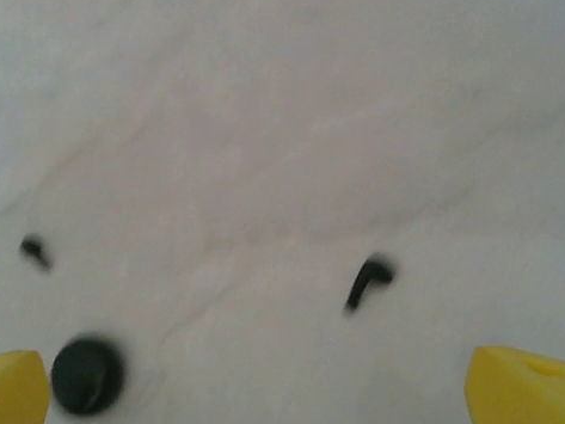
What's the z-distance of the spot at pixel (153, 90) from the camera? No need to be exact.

That's 14 inches.

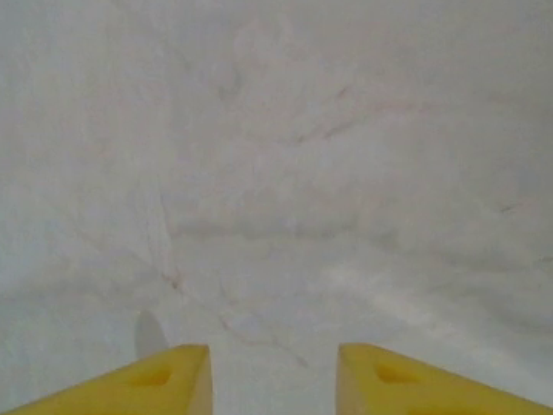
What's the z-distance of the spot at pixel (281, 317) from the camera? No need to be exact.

That's 7 inches.

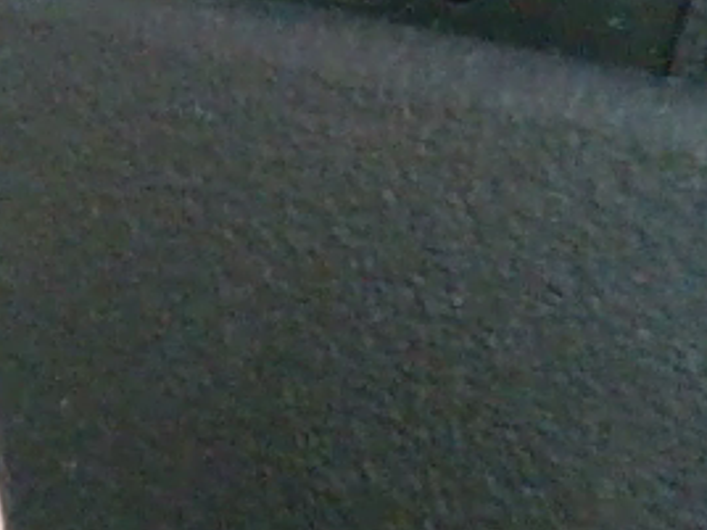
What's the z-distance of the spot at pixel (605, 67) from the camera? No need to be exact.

That's 2 inches.

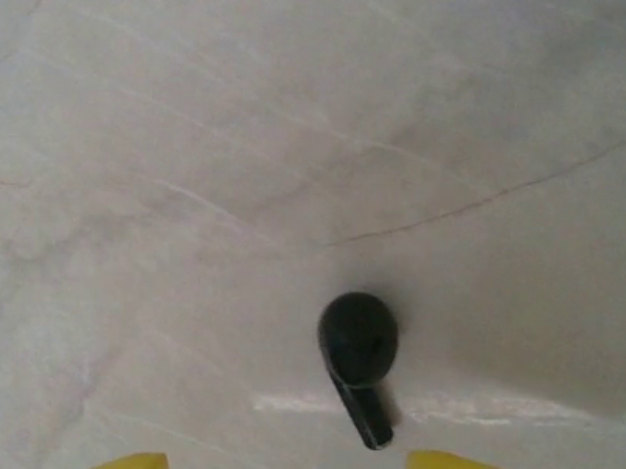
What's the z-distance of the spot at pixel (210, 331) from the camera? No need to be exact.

That's 5 inches.

